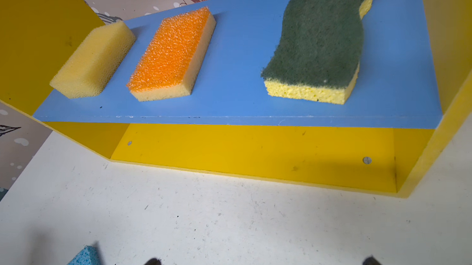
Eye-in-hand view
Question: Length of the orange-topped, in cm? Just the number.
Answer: 12

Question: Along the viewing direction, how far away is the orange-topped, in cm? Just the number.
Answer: 23

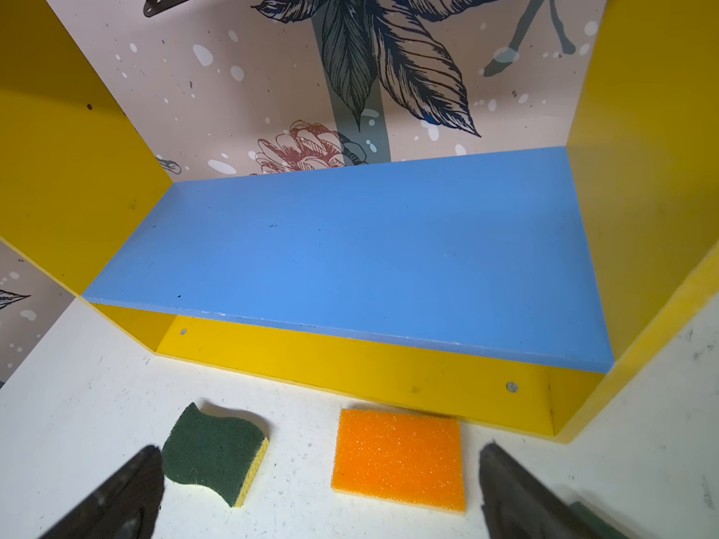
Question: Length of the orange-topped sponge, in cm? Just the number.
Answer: 11

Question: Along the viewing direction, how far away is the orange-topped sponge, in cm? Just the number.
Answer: 29

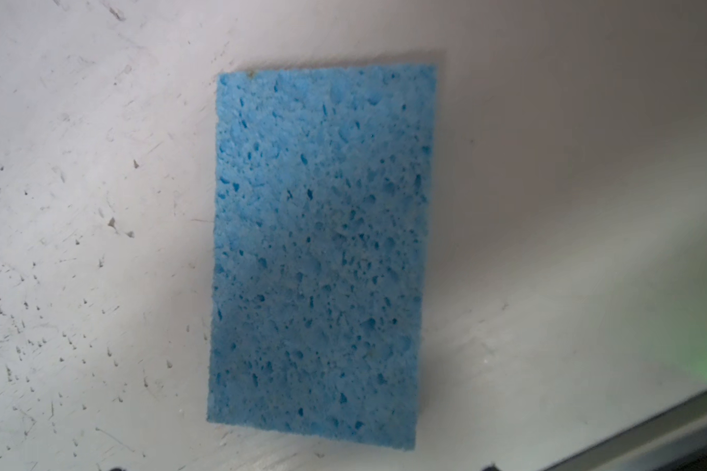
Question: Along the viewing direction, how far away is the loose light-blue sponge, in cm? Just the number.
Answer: 12

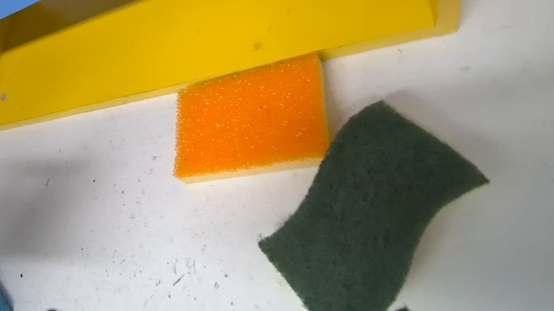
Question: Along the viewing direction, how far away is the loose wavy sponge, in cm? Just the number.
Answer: 19

